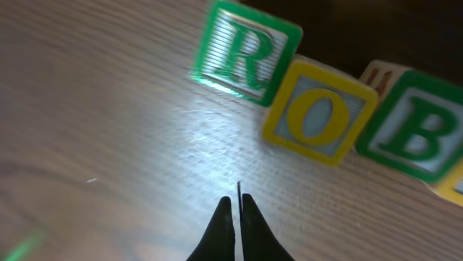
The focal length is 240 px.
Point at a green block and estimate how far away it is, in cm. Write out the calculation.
Position in the image: (251, 40)
Opposite edges: (203, 37), (287, 68)
Size in the image = sqrt((287 - 203)**2 + (68 - 37)**2) = 90 px
Physical size ~ 2.9 cm
Depth = focal length * physical size / size in the image = 240 * 2.9 / 90 = 7.7 cm
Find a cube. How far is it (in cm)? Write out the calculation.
Position in the image: (323, 106)
Opposite edges: (302, 154), (339, 71)
Size in the image = sqrt((339 - 302)**2 + (154 - 71)**2) = 91 px
Physical size ~ 3.0 cm
Depth = focal length * physical size / size in the image = 240 * 3.0 / 91 = 7.9 cm
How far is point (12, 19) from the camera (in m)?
0.125
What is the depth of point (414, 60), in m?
0.091
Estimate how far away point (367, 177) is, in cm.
11.2
